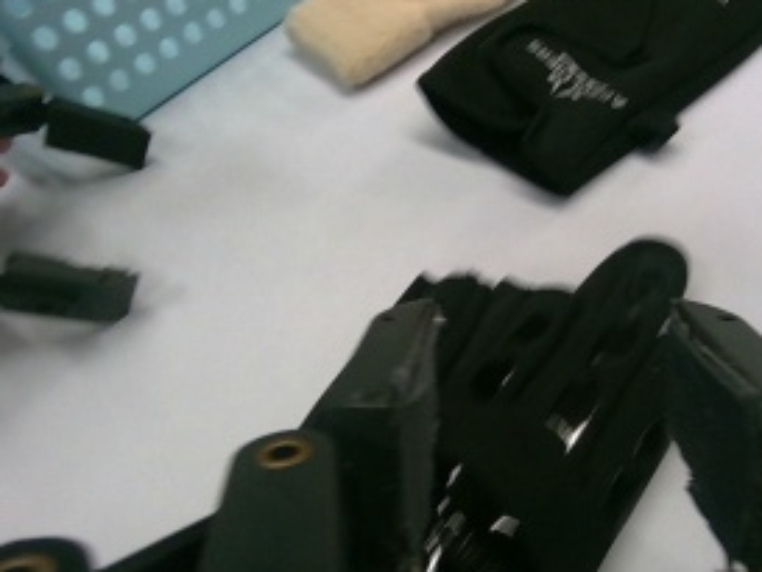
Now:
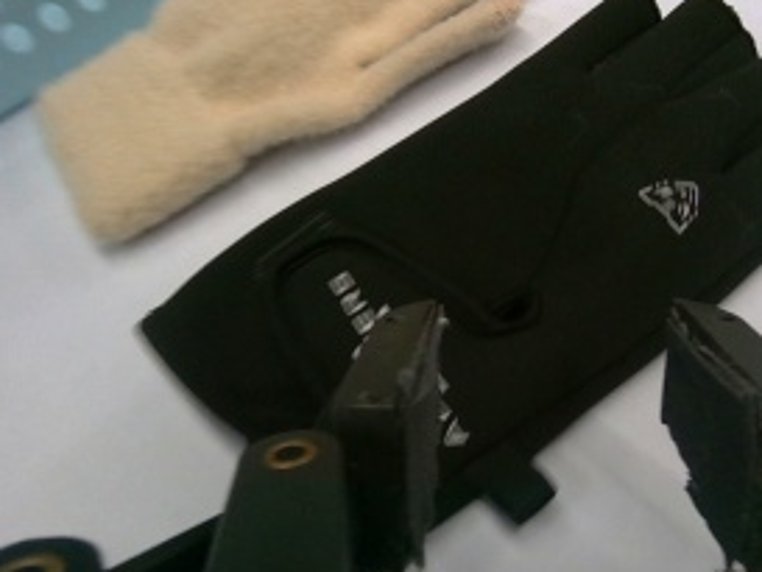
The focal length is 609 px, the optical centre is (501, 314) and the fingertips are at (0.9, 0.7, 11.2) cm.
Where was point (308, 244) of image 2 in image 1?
[510, 30]
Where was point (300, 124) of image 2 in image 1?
[467, 4]
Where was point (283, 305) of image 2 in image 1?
[501, 61]
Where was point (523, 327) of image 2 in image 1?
[642, 61]
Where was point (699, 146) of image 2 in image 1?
out of view
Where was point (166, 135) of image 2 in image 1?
[382, 17]
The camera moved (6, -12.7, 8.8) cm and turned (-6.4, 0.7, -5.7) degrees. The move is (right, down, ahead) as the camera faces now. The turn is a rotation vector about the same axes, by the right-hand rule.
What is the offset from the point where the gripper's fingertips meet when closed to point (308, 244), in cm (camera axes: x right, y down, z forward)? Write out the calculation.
Same point in image 1: (510, 30)
Lens distortion: small
With the camera's turn undone = (510, 30) rotated by (6.4, -0.7, 5.7) degrees = (536, -55)
Disparity in y = -55 - 244 = -299 px
Pixels from centre = -55 - 314 = -369 px
Depth = (focal length · move down - pixels from centre · move ahead) / disparity = (609 · (-12.7) - (-369) · 8.8) / (-299) = (-7734.3 - (-3247.2)) / (-299) = -4487.1 / (-299) = 15.0 cm
Right of the camera = (x - centre x) · depth / focal length = (308 - 501) · 15.0 / 609 = -4.8 cm
Down from the camera = (y - centre y) · depth / focal length = (244 - 314) · 15.0 / 609 = -1.7 cm
From the fingertips = (right, down, depth) - fingertips = (-4.8, -1.7, 15.0) - (0.9, 0.7, 11.2) = (-5.7, -2.4, 3.8) cm
Between the fingers? no
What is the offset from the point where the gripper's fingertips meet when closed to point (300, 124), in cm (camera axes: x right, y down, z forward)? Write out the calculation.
Same point in image 1: (467, 4)
Lens distortion: small
With the camera's turn undone = (467, 4) rotated by (6.4, -0.7, 5.7) degrees = (494, -90)
Disparity in y = -90 - 124 = -214 px
Pixels from centre = -90 - 314 = -404 px
Depth = (focal length · move down - pixels from centre · move ahead) / disparity = (609 · (-12.7) - (-404) · 8.8) / (-214) = (-7734.3 - (-3555.2)) / (-214) = -4179.1 / (-214) = 19.5 cm
Right of the camera = (x - centre x) · depth / focal length = (300 - 501) · 19.5 / 609 = -6.4 cm
Down from the camera = (y - centre y) · depth / focal length = (124 - 314) · 19.5 / 609 = -6.1 cm
From the fingertips = (right, down, depth) - fingertips = (-6.4, -6.1, 19.5) - (0.9, 0.7, 11.2) = (-7.3, -6.8, 8.3) cm
Between the fingers? no
